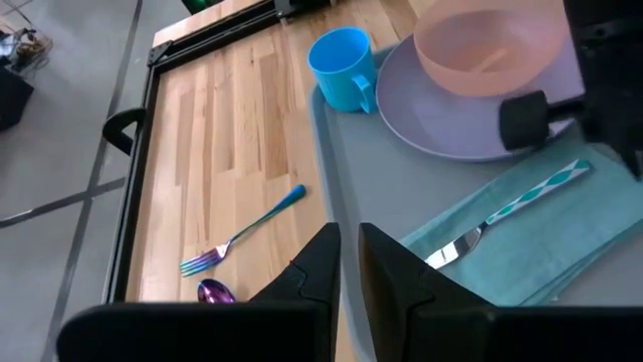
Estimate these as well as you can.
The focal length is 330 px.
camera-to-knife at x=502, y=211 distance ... 34.8 centimetres
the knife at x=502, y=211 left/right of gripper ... right
